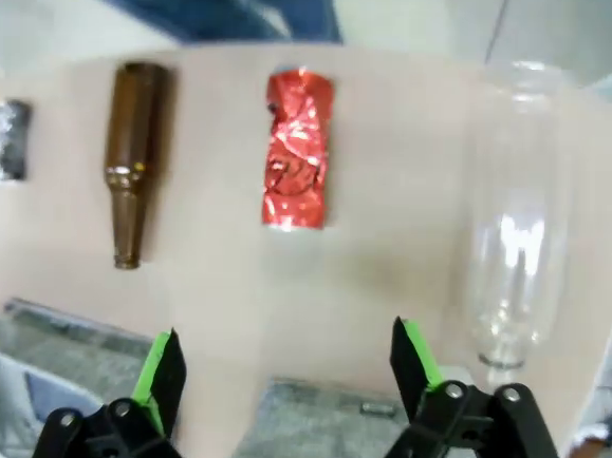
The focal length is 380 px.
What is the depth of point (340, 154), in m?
0.311
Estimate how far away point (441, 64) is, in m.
0.279
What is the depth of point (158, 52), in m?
0.342
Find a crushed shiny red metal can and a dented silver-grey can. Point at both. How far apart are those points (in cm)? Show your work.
Crushed shiny red metal can: pixel (298, 148), depth ≈ 27.7 cm
Dented silver-grey can: pixel (6, 140), depth ≈ 37.0 cm
Offset across the image ≈ 34.3 cm
Depth offset = 37.0 − 27.7 = 9.3 cm
Straight-line distance = √(offset across the image² + depth offset²) = √(34.3² + 9.3²) = 35.5 cm
